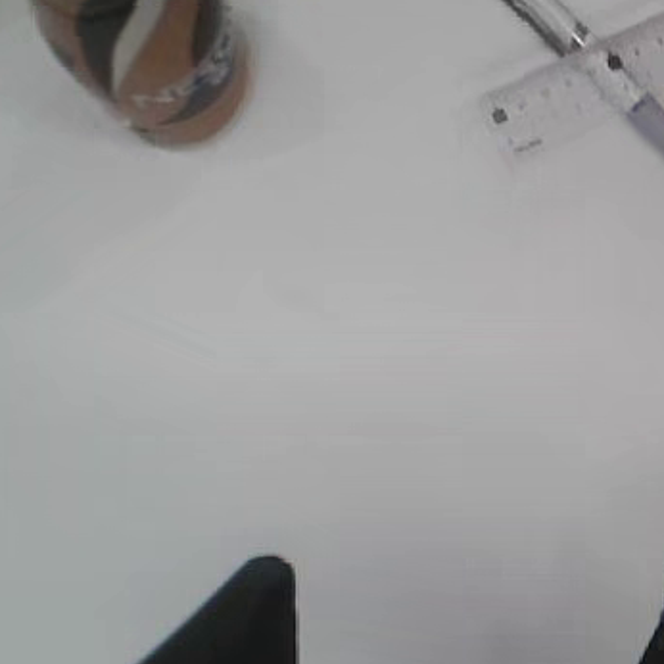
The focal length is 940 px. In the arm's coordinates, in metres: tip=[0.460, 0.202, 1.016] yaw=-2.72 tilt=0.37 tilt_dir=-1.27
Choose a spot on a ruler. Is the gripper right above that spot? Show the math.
Ruler: at (521, 114)
Where the gripper would land: (441, 456)
Offset right in the image ≈ 0.030 m
Offset up in the image ≈ 0.136 m
Image right, in the arm's axes = (cos(yaw), sin(yaw)) = (cos(-2.72), sin(-2.72)) = (-0.912, -0.409)
Image up, in the arm's axes = (-sin(yaw), cos(yaw)) = (0.409, -0.912)
Move = offset right * image right + offset up * image up = 0.030 * (-0.912, -0.409) + 0.136 * (0.409, -0.912) = (0.028, -0.136) m
Goal = tip + move = (0.460, 0.202) + (0.028, -0.136) = (0.488, 0.066) m
Length of the move = sqrt(0.028^2 + (-0.136)^2) = 0.139 m
Lined up (within 0.02 m)? 0.139 >= 0.02, so no
